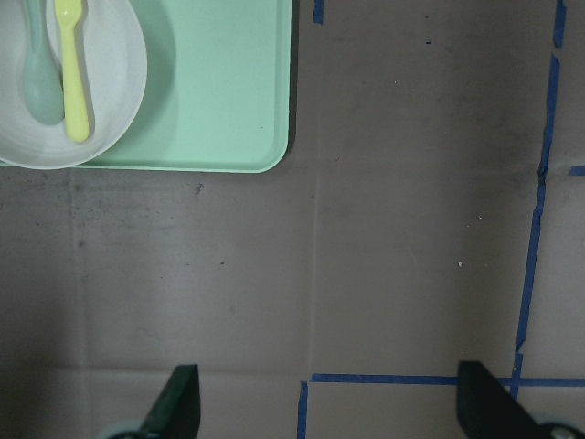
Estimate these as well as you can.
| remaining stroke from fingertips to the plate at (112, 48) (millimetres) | 274 |
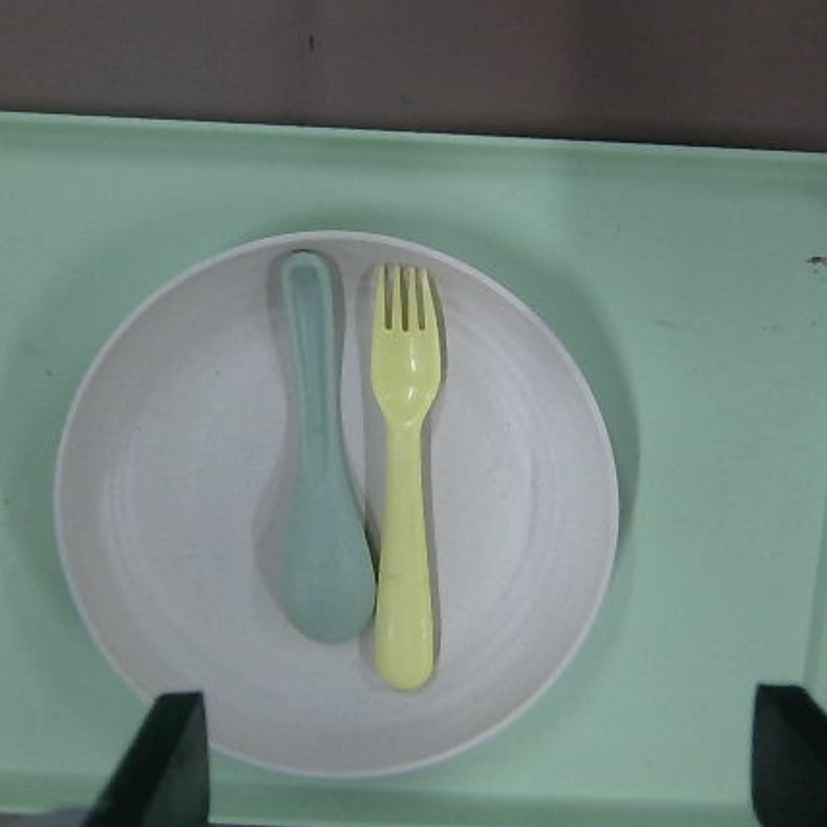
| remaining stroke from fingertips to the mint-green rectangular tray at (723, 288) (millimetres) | 183 |
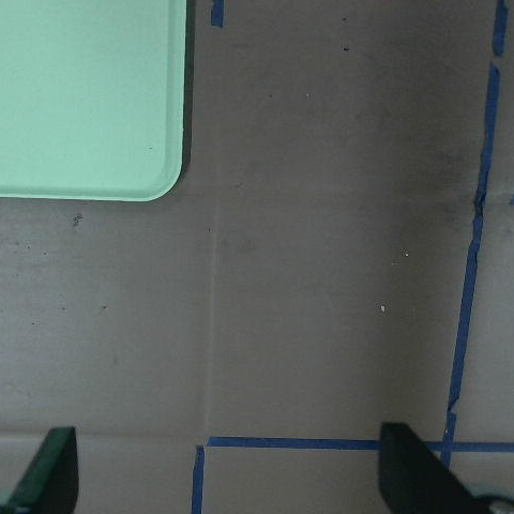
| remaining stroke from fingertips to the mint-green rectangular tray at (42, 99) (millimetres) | 276 |
